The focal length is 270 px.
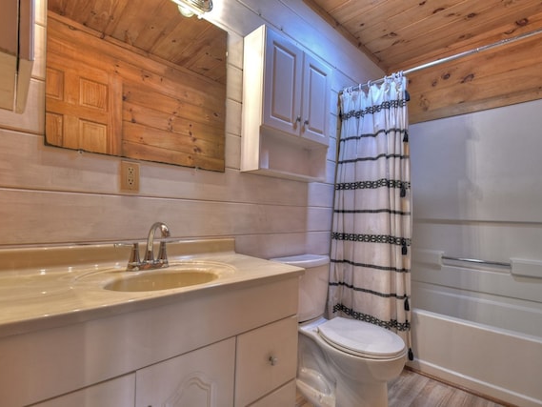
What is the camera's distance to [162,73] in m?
1.15

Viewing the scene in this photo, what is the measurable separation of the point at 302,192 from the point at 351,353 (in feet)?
3.14

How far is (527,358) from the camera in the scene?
4.85 ft

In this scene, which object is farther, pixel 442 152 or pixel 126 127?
pixel 442 152

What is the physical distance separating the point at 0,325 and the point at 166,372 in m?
0.37

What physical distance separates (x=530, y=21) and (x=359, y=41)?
1.13m

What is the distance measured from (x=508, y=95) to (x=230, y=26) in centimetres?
205

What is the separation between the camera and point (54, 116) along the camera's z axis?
0.89 metres

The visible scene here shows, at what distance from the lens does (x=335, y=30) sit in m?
2.00

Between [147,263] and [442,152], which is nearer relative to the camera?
[147,263]

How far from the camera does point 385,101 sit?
1.77 m

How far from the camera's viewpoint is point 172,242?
1.15 meters

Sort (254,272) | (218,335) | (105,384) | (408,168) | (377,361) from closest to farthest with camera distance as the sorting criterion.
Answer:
(105,384), (218,335), (254,272), (377,361), (408,168)

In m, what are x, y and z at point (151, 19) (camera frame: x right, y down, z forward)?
(-0.50, -0.77, 1.11)

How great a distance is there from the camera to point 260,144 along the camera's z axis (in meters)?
1.38

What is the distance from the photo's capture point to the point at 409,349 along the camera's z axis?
1.73 m

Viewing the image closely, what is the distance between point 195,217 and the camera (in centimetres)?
124

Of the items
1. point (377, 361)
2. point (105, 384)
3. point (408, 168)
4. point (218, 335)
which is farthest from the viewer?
point (408, 168)

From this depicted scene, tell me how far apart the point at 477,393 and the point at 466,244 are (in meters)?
1.03

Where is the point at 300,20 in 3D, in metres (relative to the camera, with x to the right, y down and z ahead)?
(0.19, -1.18, 1.74)

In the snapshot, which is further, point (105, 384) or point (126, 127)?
point (126, 127)

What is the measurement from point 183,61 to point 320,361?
5.49 ft

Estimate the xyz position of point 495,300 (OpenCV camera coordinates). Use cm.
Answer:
(167, 72, 204)
